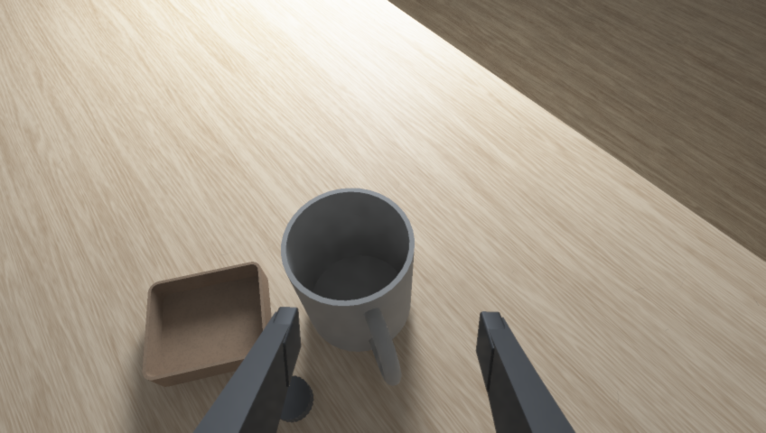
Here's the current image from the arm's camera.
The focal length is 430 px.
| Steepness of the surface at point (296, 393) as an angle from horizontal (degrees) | 0 deg |
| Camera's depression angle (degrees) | 58 deg |
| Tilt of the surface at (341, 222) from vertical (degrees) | 0 deg |
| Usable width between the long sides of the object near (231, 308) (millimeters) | 67 mm |
